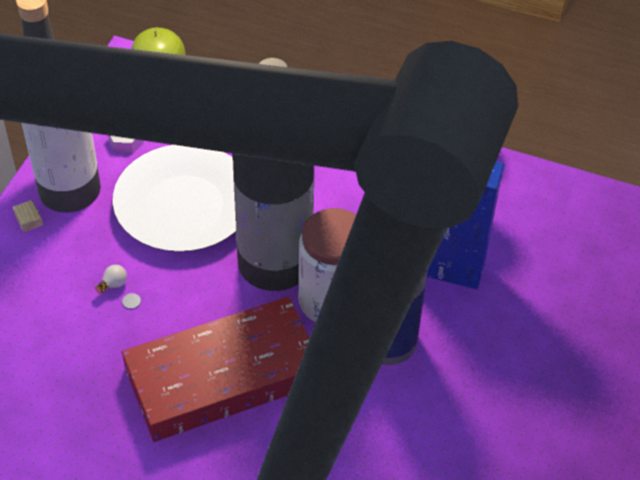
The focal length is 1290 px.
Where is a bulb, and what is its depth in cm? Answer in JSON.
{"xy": [112, 278], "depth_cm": 147.2}
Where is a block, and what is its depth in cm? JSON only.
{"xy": [28, 216], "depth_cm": 153.3}
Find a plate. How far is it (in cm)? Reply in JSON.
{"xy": [177, 198], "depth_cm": 157.1}
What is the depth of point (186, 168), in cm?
159.7
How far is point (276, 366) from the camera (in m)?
1.39
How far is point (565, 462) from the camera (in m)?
1.36
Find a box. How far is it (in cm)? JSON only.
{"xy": [216, 368], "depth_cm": 138.2}
